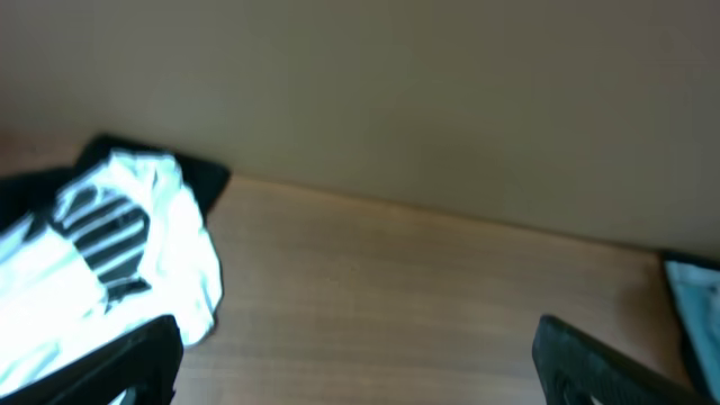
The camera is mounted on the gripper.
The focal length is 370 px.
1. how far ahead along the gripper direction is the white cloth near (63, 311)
Still 22.6 centimeters.
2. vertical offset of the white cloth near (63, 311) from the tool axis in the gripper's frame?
Go 20.4 centimeters down.
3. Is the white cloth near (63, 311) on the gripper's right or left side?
Left, as far as I can tell.
